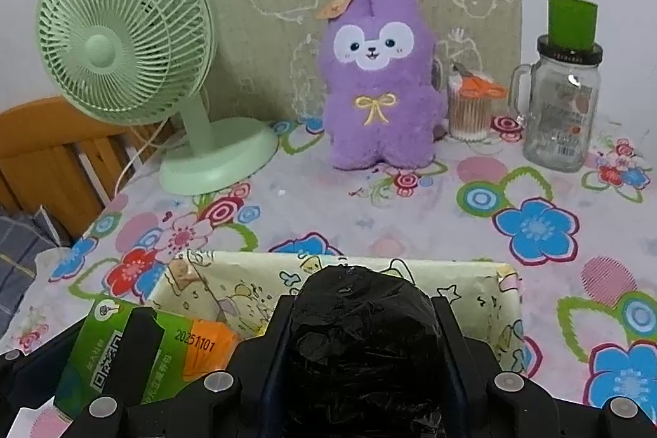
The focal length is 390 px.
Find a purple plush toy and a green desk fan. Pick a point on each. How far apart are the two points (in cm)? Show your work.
Purple plush toy: pixel (384, 107), depth: about 40.5 cm
Green desk fan: pixel (127, 44), depth: about 29.2 cm
Offset in the image plane: about 24.5 cm
Depth offset = 40.5 - 29.2 = 11.3 cm
Total distance = sqrt(offset in the image plane^2 + depth offset^2) = sqrt(24.5^2 + 11.3^2) = 27.0 cm
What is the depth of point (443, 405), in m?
0.085
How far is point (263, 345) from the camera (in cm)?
9.0
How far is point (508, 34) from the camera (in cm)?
44.9
